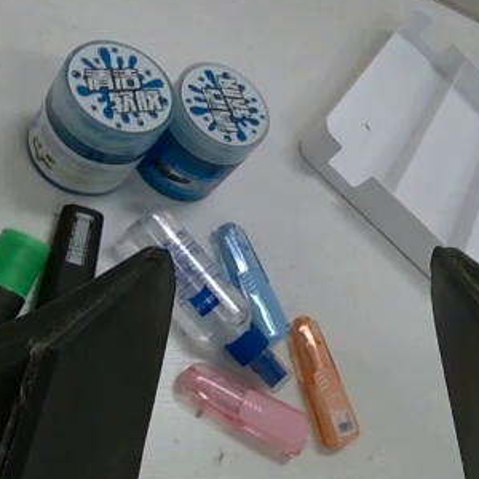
**In a mirror-image copy of this picture, where would the jar lid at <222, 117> be relative to the round jar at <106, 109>: left or right?
a. right
b. left**
b.

**Suppose the round jar is dragged straight away from the jar lid. Which way does it move in the camera's view, left or right?
a. left
b. right**
a.

**Moving sideways at a steady speed, the white compartmented tray at <422, 146> would exit the picture quickest by heading which way, left or right?
a. left
b. right**
b.

